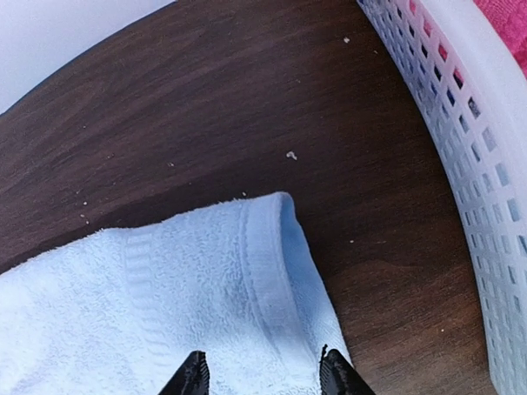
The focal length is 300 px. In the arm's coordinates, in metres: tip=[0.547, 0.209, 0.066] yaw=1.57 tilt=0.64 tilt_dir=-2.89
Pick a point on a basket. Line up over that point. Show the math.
Basket: at (470, 90)
Going straight down, the gripper lands at: (273, 351)
Error right in the picture ≈ 0.067 m
Error up in the picture ≈ 0.079 m
Picture right, in the arm's axes = (cos(yaw), sin(yaw)) = (cos(1.57), sin(1.57)) = (0.001, 1.000)
Picture up, in the arm's axes = (-sin(yaw), cos(yaw)) = (-1.000, 0.001)
Move = error right × picture right + error up × picture up = 0.067 × (0.001, 1.000) + 0.079 × (-1.000, 0.001) = (-0.079, 0.067) m
Target = tip + move = (0.547, 0.209) + (-0.079, 0.067) = (0.468, 0.276) m
Length of the move = √((-0.079)² + 0.067²) = 0.104 m
Already lined up (within 0.02 m)? 0.104 ≥ 0.02, so no
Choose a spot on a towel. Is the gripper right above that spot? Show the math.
Towel: at (86, 328)
Going straight down, the gripper lands at: (273, 351)
Error right in the picture ≈ -0.124 m
Error up in the picture ≈ -0.007 m, ignoring height (the point only appears above the landing spot because of the viewpoint)
Picture right, in the arm's axes = (cos(yaw), sin(yaw)) = (cos(1.57), sin(1.57)) = (0.001, 1.000)
Picture up, in the arm's axes = (-sin(yaw), cos(yaw)) = (-1.000, 0.001)
Move = error right × picture right + error up × picture up = -0.124 × (0.001, 1.000) + (-0.007) × (-1.000, 0.001) = (0.007, -0.124) m
Target = tip + move = (0.547, 0.209) + (0.007, -0.124) = (0.554, 0.085) m
Length of the move = √(0.007² + (-0.124)²) = 0.124 m
Lined up (within 0.02 m)? 0.124 ≥ 0.02, so no
